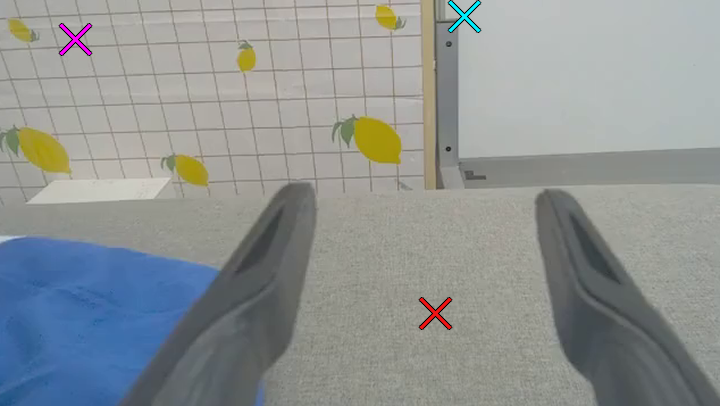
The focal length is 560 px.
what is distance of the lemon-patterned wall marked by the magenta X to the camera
Around 915 millimeters.

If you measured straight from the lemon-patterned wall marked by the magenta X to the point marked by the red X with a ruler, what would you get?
Around 842 millimeters.

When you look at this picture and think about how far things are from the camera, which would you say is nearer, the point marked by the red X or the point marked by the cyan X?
The point marked by the red X.

